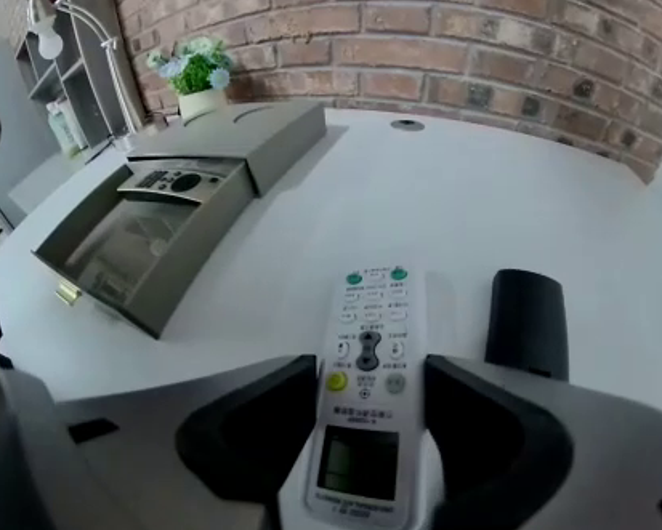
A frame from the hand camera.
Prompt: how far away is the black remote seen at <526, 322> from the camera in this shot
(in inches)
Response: Around 4.4in.

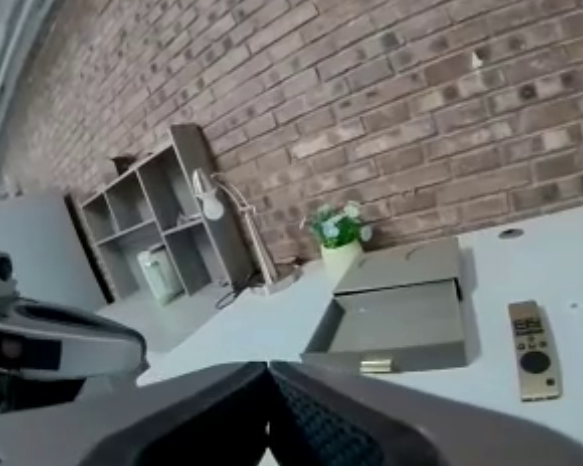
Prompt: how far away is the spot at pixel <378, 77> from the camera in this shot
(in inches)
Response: Around 28.0in.

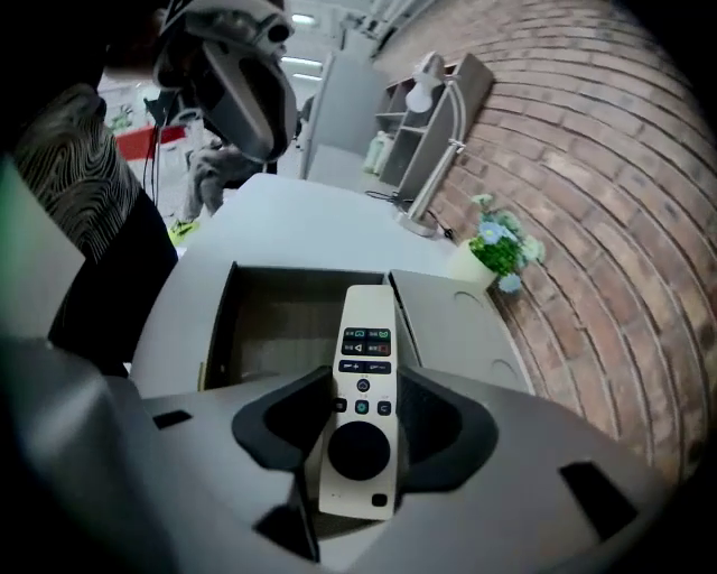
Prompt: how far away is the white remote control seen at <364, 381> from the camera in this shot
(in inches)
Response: Around 4.4in.

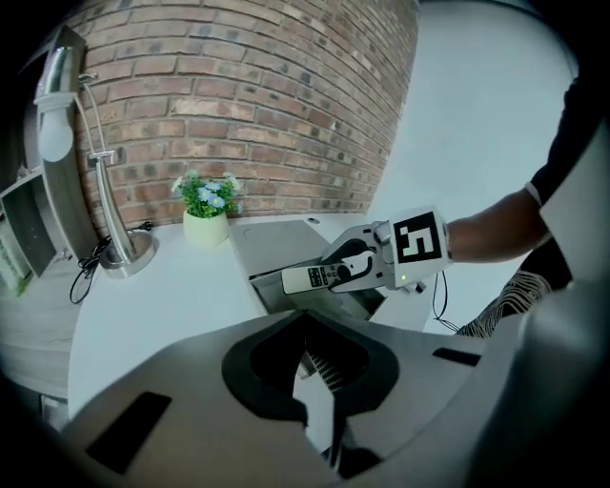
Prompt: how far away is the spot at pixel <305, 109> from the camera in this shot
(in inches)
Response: Around 15.5in.

